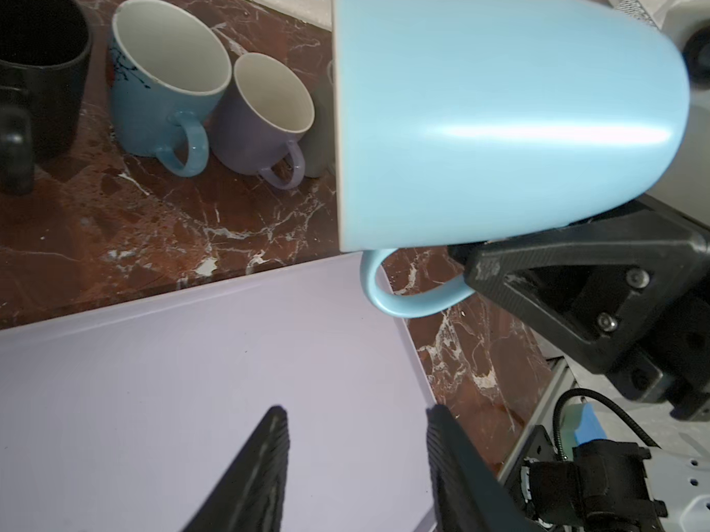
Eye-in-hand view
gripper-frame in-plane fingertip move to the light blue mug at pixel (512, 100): right by 4 centimeters, then up by 7 centimeters
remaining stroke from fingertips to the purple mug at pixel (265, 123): 26 centimeters
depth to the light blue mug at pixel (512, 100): 9 centimeters
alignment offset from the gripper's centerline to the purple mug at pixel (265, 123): left by 8 centimeters, then up by 3 centimeters
